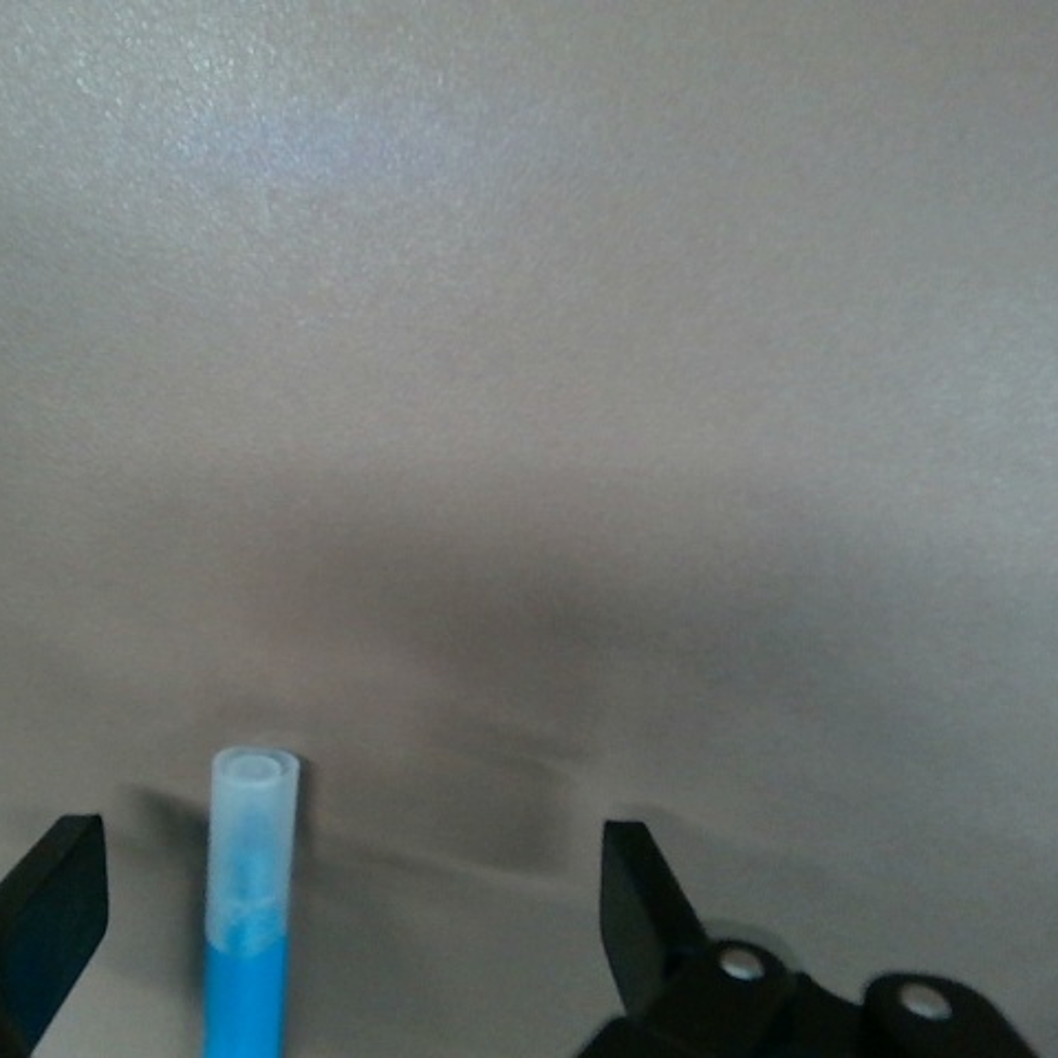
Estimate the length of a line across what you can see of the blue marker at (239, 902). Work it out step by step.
Physical size ≈ 1.6 cm
Edge pixels: (205, 900), (289, 906)
Apparent size = √((289 - 205)² + (906 - 900)²) = 84 px
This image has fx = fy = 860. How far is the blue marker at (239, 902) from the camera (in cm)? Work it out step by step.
Distance from the camera = focal length × physical size / apparent size = 860 × 1.6 / 84 = 16.4 cm
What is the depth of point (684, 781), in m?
0.157
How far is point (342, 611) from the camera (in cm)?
15.3
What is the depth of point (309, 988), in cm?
16.9
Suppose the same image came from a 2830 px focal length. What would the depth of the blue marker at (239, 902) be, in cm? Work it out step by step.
Distance from the camera = focal length × physical size / apparent size = 2830 × 1.6 / 84 = 53.9 cm
